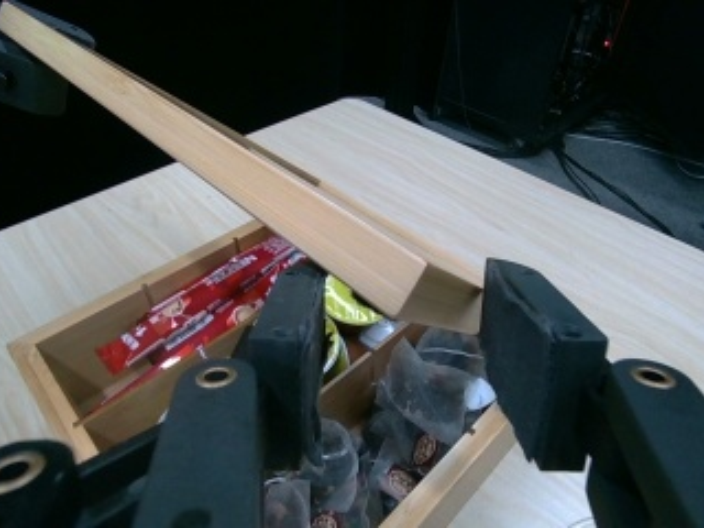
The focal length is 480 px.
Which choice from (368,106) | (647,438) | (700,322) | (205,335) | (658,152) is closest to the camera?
(647,438)

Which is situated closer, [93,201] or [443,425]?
[443,425]

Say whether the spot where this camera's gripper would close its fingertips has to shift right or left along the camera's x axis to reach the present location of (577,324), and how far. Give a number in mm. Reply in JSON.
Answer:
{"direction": "right", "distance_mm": 23}

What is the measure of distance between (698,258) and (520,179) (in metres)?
0.194

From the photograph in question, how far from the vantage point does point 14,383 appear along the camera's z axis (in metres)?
0.342

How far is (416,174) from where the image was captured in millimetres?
551

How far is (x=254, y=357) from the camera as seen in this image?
7.0cm

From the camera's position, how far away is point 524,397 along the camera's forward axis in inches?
3.03

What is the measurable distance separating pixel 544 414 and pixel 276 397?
4.0 centimetres

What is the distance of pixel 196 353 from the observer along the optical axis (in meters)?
0.274

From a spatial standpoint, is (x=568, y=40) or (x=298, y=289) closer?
(x=298, y=289)

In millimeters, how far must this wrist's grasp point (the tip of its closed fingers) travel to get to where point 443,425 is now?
159

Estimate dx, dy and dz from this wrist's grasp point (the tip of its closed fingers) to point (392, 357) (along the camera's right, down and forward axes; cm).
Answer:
(1.2, 4.6, 15.5)

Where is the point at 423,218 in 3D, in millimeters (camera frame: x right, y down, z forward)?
(74, -46, 489)

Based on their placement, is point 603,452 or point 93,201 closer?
point 603,452

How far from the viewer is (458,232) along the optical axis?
47.3 cm

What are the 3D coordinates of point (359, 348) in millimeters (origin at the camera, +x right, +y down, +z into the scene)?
(5, 55, 312)

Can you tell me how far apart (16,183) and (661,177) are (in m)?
1.979

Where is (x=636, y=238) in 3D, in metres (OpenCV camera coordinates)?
(0.285, -0.025, 0.469)

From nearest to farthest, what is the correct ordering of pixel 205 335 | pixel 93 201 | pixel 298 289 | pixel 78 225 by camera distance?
pixel 298 289
pixel 205 335
pixel 78 225
pixel 93 201

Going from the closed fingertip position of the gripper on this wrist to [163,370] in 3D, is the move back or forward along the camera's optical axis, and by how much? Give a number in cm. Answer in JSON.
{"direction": "forward", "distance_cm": 14.9}

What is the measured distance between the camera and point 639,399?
60 mm

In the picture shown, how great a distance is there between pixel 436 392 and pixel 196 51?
1.070m

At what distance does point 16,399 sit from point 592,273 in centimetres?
47.0

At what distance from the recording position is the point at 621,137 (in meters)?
1.982

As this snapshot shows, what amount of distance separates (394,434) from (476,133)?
1.752 meters

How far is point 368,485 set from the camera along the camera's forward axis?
0.241 meters
